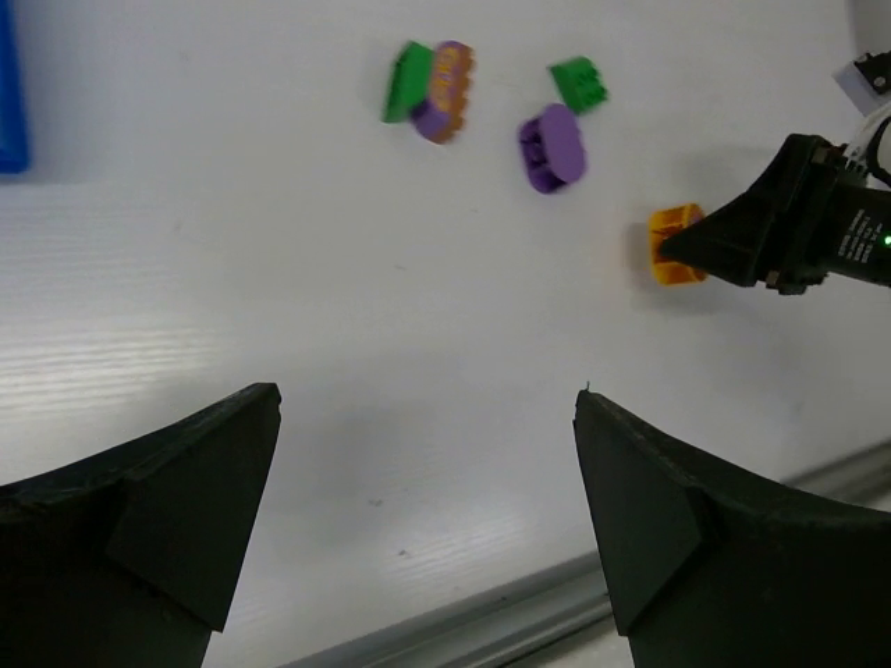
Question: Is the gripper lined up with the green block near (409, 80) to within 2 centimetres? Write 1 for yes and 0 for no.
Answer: 0

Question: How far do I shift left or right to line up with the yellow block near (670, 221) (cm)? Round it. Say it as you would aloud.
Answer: right eighteen centimetres

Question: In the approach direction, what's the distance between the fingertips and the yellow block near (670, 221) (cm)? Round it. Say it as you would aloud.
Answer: twenty-seven centimetres

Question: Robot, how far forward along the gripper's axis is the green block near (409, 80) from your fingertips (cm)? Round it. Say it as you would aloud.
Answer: twenty-nine centimetres

